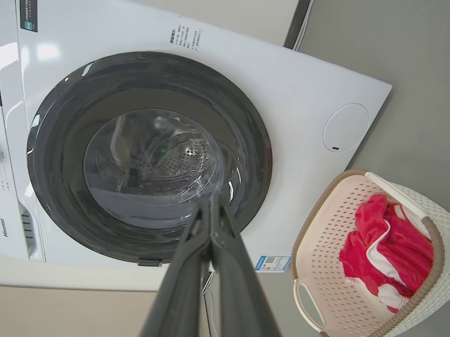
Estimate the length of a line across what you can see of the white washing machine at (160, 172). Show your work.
Actual span ≈ 53.5 cm
Edges: (158, 265), (166, 11)
Apparent span = √((166 - 158)² + (265 - 11)²) = 254 px
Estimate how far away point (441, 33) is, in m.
0.419
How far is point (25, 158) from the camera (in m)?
0.447
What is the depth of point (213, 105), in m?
0.426
